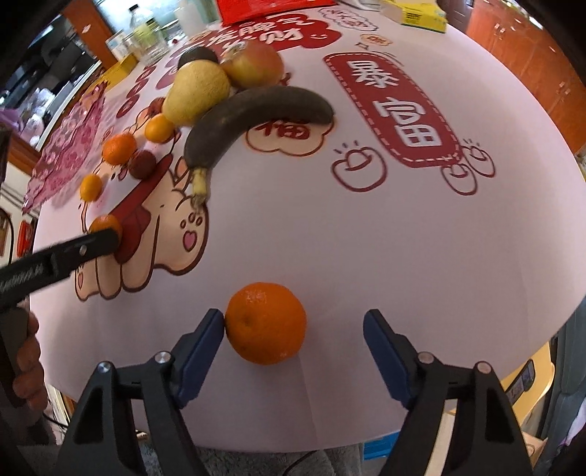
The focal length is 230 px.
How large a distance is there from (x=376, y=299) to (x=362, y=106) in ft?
0.58

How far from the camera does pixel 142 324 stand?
148 millimetres

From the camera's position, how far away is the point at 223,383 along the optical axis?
0.13m

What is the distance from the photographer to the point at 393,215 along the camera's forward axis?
0.14 m

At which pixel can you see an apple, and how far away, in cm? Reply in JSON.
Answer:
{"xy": [253, 63], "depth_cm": 15.4}

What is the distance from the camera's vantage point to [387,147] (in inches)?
6.29

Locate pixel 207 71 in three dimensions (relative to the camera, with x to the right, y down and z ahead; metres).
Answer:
(-0.074, -0.155, 0.135)

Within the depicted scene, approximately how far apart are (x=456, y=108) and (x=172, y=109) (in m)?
0.30

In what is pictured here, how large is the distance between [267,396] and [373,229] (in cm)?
13.4

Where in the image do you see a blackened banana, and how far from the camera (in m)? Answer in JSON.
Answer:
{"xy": [253, 113], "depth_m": 0.162}

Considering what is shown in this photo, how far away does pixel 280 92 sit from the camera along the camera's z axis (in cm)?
15.5

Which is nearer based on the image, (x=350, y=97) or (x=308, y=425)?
(x=308, y=425)

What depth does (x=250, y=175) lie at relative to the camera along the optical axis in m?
0.17

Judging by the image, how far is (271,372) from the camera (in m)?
0.13

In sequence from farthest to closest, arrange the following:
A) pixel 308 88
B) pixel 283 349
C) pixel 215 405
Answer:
pixel 308 88 > pixel 215 405 > pixel 283 349

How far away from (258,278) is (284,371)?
0.06m

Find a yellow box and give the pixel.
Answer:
(421, 13)

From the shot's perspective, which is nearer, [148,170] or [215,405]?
[215,405]

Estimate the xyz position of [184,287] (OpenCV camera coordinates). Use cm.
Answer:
(-8.1, 2.6, 15.1)

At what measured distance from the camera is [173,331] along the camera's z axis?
0.14m
